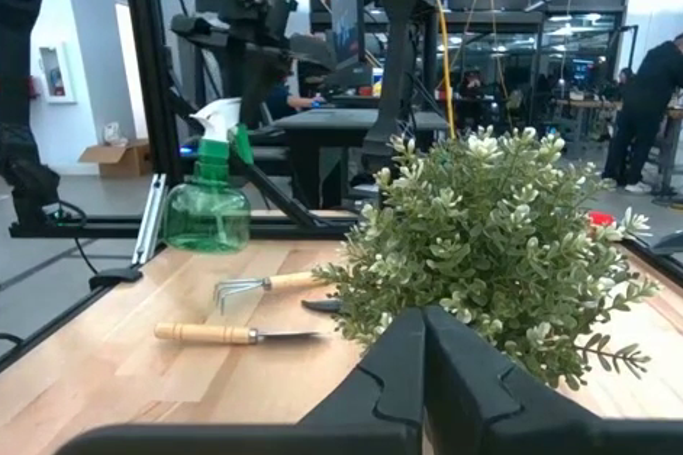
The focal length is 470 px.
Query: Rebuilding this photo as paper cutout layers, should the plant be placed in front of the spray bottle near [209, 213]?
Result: yes
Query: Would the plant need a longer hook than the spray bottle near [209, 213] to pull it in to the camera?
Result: no
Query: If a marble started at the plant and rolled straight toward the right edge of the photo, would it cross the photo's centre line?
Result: no
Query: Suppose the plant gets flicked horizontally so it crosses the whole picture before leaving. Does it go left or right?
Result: left
